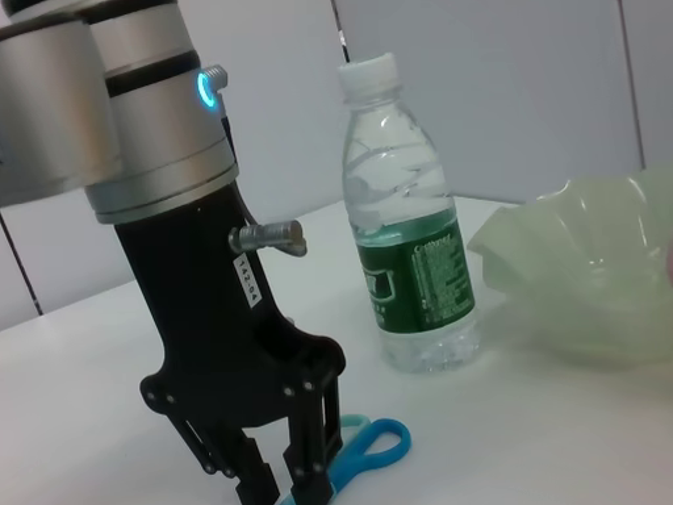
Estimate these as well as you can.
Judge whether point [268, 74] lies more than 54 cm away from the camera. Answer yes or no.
yes
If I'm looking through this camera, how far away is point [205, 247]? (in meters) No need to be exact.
roughly 0.28 m
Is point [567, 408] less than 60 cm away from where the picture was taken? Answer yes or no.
yes
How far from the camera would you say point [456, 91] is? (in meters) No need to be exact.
roughly 0.75 m
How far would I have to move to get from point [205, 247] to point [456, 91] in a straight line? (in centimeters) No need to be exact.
roughly 52 cm
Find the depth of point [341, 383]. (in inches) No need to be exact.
roughly 19 in
